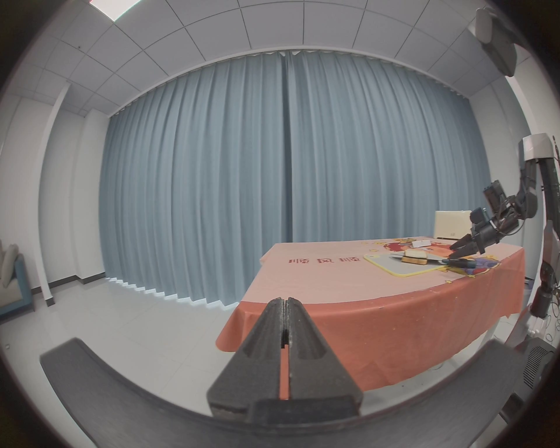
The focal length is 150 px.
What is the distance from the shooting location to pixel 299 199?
123.2cm

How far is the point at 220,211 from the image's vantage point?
1316 millimetres

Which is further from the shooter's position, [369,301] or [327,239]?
[327,239]

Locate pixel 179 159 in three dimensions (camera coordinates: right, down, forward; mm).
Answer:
(-1012, -638, 1311)

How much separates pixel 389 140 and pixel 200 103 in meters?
1.991

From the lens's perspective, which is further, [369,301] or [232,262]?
[232,262]

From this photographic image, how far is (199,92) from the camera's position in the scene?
1283mm

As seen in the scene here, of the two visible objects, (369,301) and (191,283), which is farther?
(191,283)

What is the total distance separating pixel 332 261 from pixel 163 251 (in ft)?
5.579

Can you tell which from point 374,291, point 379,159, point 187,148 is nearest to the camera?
point 374,291

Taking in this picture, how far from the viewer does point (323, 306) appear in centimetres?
22.7

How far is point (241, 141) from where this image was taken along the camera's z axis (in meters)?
1.251

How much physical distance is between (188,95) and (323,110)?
1.542 m

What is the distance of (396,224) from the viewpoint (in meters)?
1.199

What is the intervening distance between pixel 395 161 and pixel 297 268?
1.454 m

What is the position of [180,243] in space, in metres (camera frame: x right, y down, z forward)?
(-0.992, 0.211, 1.365)

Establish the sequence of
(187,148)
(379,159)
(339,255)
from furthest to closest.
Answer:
(187,148)
(379,159)
(339,255)

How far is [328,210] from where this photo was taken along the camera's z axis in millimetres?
1284

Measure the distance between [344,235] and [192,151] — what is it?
64.48 inches

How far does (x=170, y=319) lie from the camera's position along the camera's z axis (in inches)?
41.56

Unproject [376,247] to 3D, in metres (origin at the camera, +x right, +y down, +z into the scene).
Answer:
(0.420, 0.108, 0.588)

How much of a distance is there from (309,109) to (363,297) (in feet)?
4.981

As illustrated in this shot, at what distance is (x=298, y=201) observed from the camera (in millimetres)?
1229
